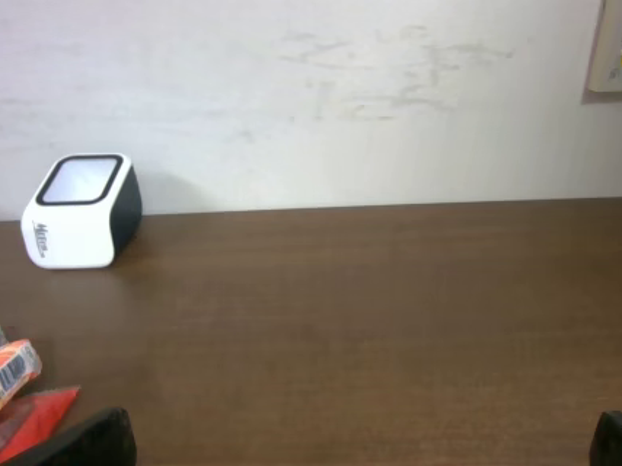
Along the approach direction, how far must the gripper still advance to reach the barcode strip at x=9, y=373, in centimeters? roughly 15.4 cm
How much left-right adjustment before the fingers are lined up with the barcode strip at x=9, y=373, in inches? 8.3 in left
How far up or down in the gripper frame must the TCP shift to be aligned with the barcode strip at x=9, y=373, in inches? 4.2 in down
